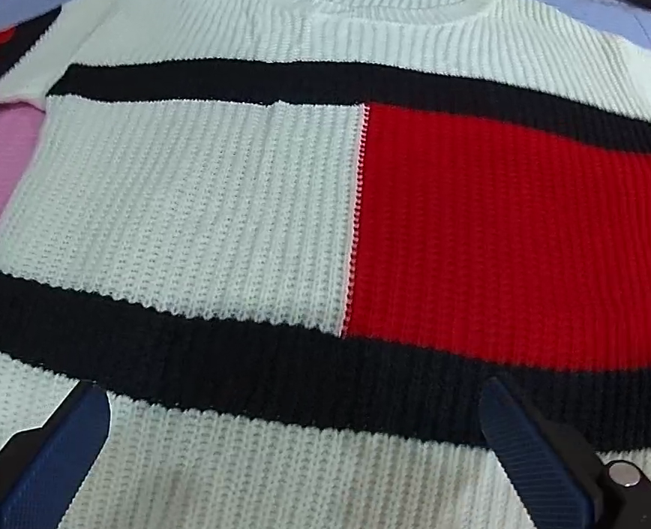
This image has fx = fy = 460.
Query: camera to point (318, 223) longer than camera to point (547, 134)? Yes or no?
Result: No.
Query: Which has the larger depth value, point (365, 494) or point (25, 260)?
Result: Point (25, 260), by depth.
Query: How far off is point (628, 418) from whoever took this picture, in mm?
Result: I'd estimate 194 millimetres.
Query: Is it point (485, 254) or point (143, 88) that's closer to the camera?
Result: Pretty sure it's point (485, 254).
